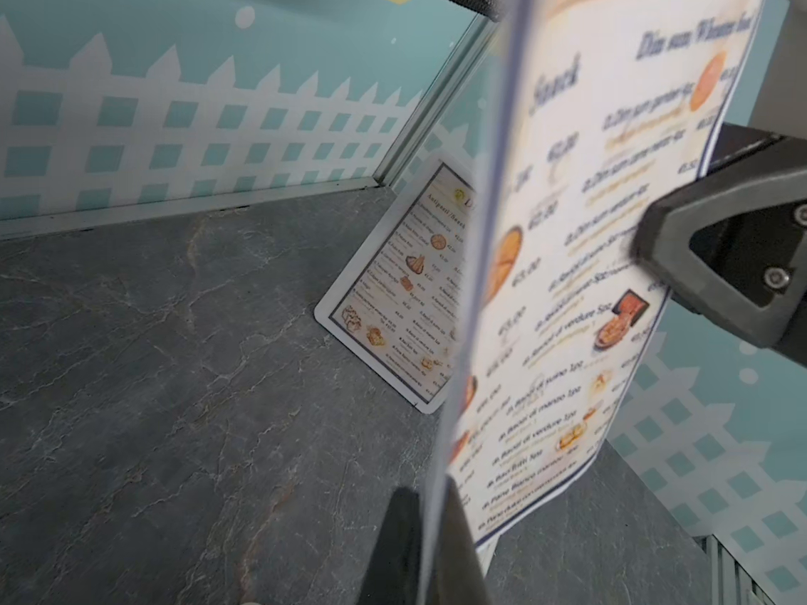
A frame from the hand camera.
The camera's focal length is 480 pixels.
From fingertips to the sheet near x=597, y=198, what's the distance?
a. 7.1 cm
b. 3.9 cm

a

